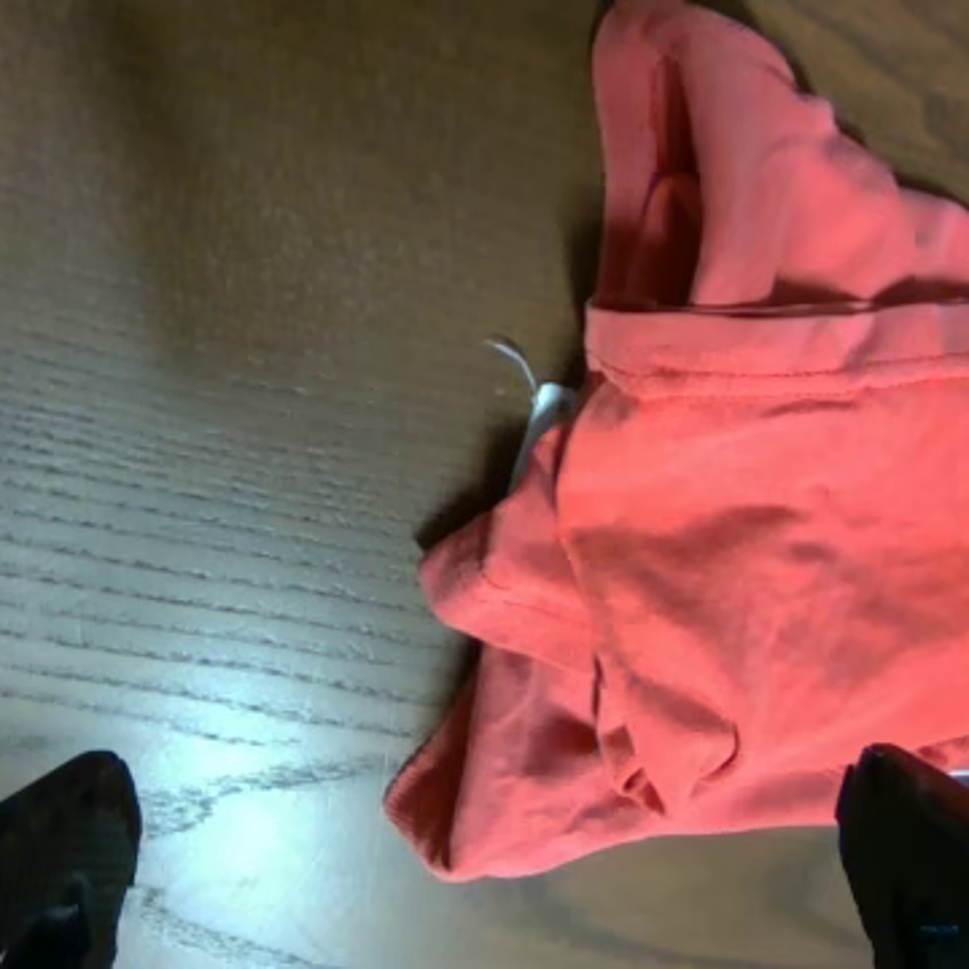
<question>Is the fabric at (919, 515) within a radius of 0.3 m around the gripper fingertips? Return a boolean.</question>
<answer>True</answer>
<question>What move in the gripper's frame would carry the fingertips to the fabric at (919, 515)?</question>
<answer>Right by 0.114 m; down by 0.037 m; forward by 0.135 m</answer>
